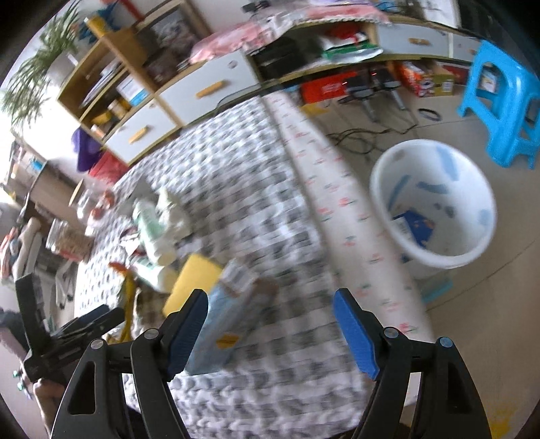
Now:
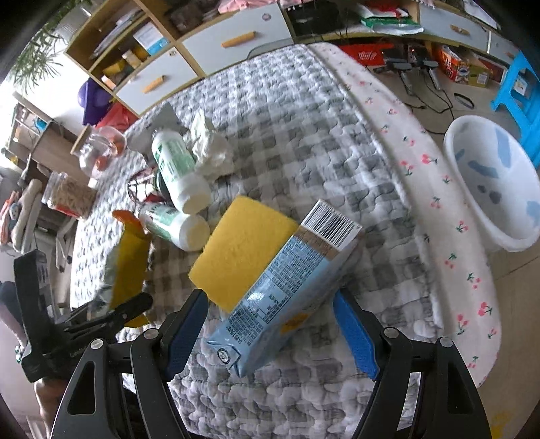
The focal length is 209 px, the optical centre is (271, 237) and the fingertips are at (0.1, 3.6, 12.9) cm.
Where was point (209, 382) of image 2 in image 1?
[182, 389]
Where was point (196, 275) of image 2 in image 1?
[167, 310]
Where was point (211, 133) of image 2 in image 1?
[171, 207]
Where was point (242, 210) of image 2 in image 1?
[194, 264]
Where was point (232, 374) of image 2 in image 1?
[197, 381]
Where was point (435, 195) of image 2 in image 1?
[349, 235]
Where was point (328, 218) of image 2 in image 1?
[235, 271]
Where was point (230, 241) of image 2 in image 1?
[186, 287]
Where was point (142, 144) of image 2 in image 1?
[126, 209]
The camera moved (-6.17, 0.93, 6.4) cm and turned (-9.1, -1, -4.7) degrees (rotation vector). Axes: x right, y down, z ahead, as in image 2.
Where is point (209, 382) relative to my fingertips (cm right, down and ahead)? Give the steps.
In image 1: (182, 389)
Lens distortion: too large to triangulate
Estimated depth ≈ 15.8 cm
Right of the camera ≈ -6.0 cm
Down from the camera ≈ 13.9 cm
Offset = (right, down, depth) - fingertips = (-6.0, 13.9, 15.8) - (0.1, 3.6, 12.9) = (-6.1, 10.3, 2.9) cm
Would closing now pinch that exact spot? no
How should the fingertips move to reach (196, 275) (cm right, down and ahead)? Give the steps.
In image 1: (167, 310)
Lens distortion: too large to triangulate
Estimated depth ≈ 16.3 cm
Right of the camera ≈ -6.2 cm
Down from the camera ≈ 3.1 cm
Offset = (right, down, depth) - fingertips = (-6.2, 3.1, 16.3) - (0.1, 3.6, 12.9) = (-6.3, -0.5, 3.4) cm
Would closing now pinch that exact spot? no
